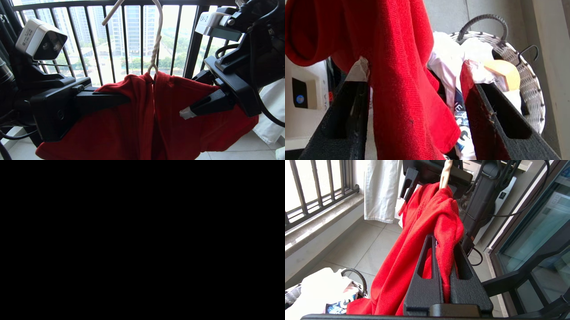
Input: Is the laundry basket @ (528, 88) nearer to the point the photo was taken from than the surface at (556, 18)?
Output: Yes
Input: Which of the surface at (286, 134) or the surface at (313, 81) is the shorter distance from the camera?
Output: surface at (286, 134)
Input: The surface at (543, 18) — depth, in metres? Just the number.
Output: 0.924
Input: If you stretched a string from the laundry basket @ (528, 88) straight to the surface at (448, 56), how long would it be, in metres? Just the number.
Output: 0.239
